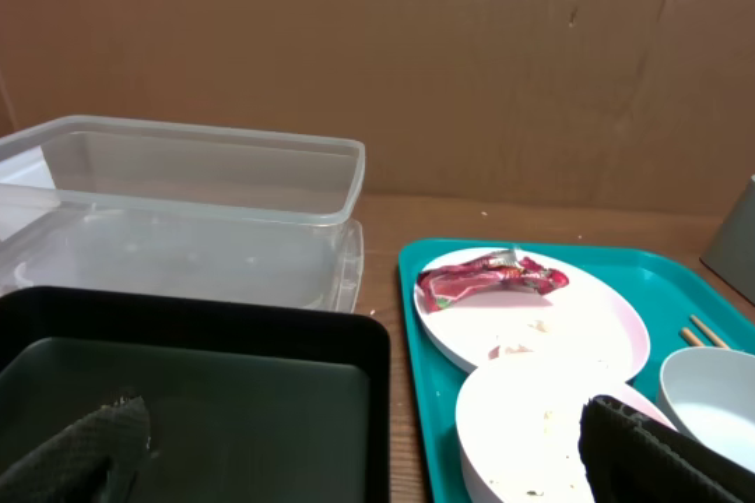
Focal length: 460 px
Q: Looking across the image horizontally, which side of the black tray at pixel (260, 379) are the gripper fingers on?
A: Right.
Q: Assuming the gripper does not move, does the red snack wrapper need to slide leftward to line up with it? Answer yes or no.
A: Yes.
Q: Along the image's horizontal axis, which side of the round white plate at pixel (593, 323) do the jaws fall on?
A: Left.
